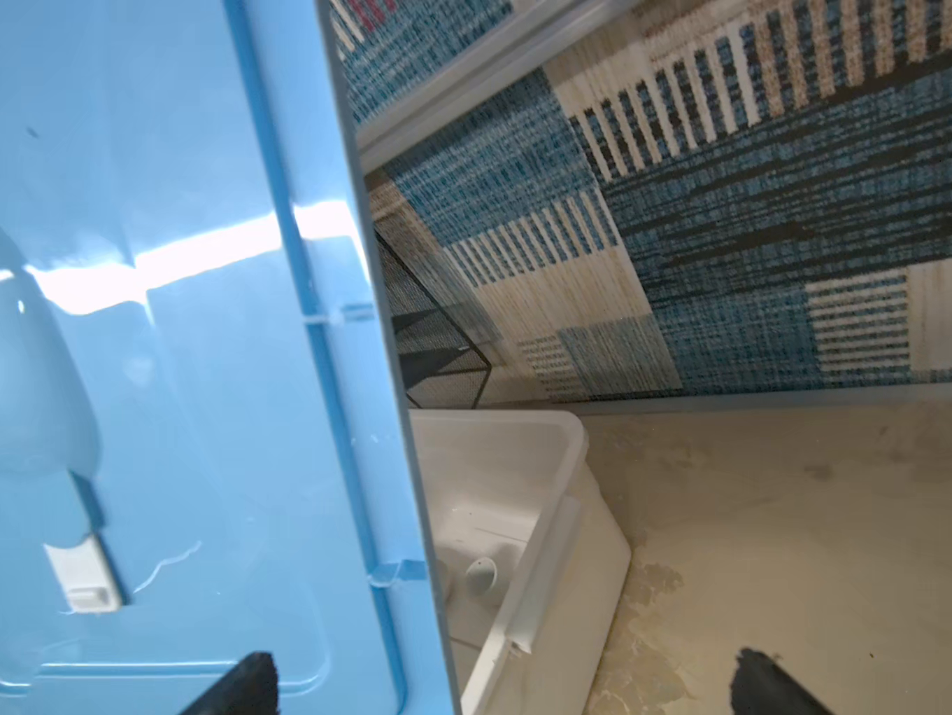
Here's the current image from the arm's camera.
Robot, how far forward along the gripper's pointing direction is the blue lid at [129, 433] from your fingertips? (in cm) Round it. 7 cm
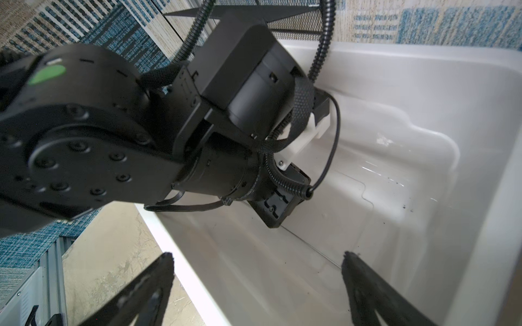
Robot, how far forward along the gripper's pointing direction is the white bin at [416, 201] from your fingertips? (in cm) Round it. 13 cm
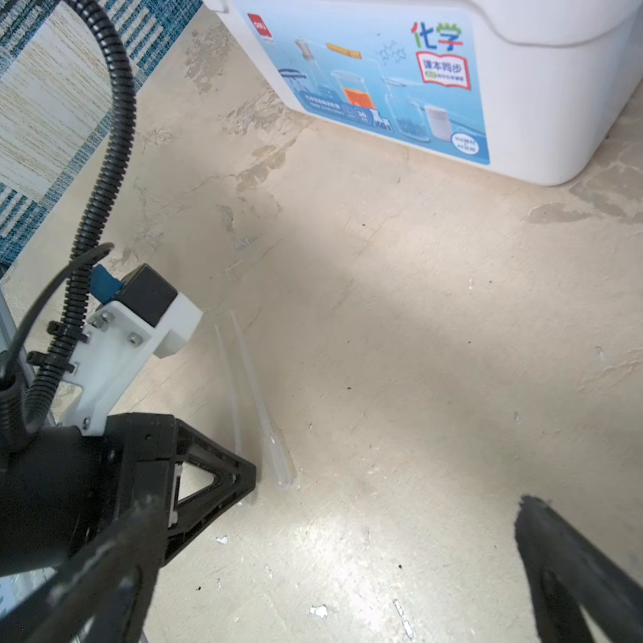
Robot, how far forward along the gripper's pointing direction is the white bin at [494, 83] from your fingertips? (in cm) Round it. 14 cm
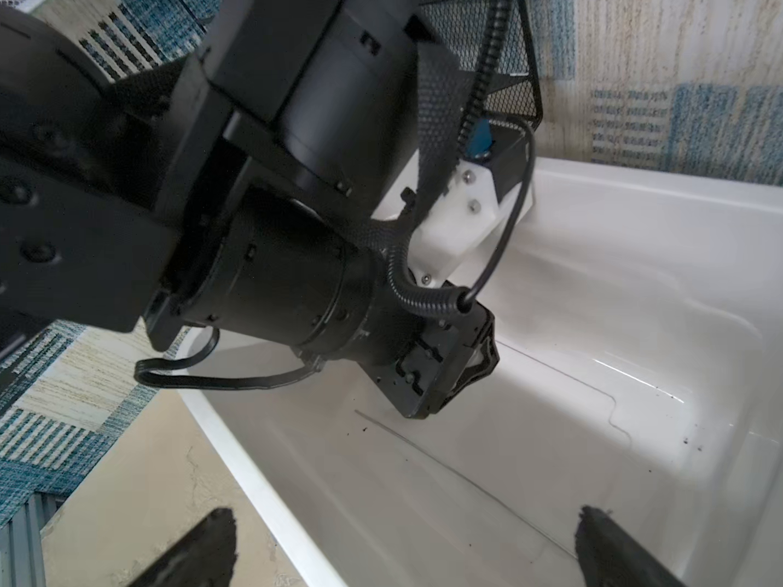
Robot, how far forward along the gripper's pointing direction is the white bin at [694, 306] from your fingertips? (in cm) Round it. 12 cm
